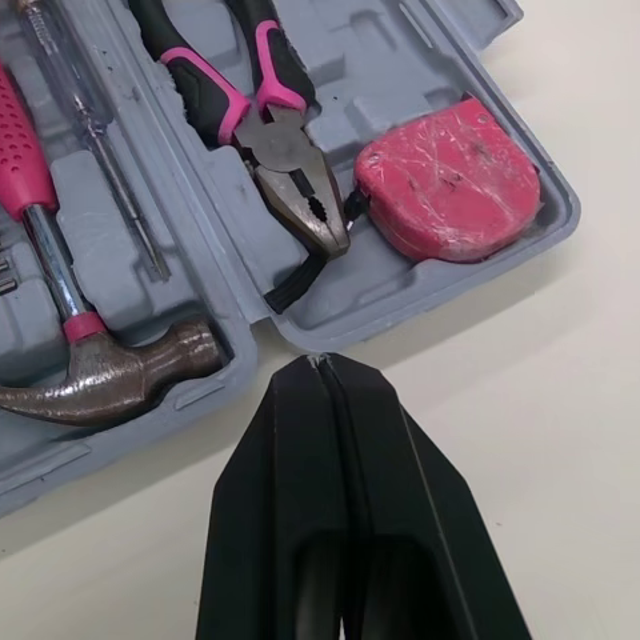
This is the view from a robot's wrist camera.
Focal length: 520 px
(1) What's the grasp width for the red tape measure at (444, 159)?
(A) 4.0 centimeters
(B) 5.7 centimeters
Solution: B
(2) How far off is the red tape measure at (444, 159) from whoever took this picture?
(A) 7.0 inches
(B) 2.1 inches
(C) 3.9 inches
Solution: A
